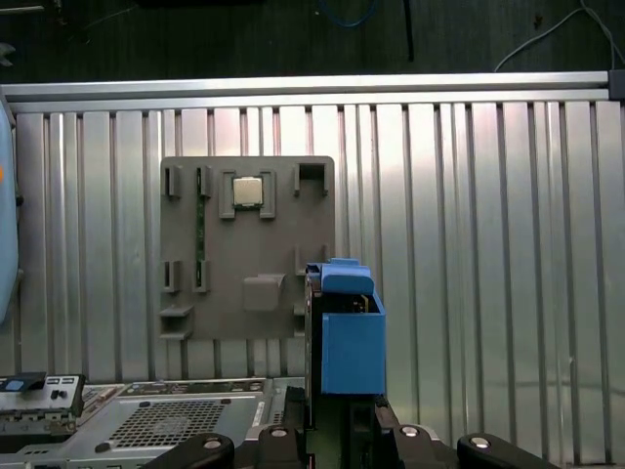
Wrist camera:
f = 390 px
the spot at pixel column 466, row 209 depth (from camera) (cm): 47.1
the small chip at column 245, row 190 or the disk at column 346, row 331 nearer camera: disk
the spot at pixel column 517, row 184 distance from viewpoint (cm): 47.4
camera-to-spot at pixel column 502, row 294 distance (cm): 47.0
the spot at pixel column 179, row 277 camera range (cm): 44.6
distance from camera to the spot at pixel column 20, row 74 (cm): 125.3
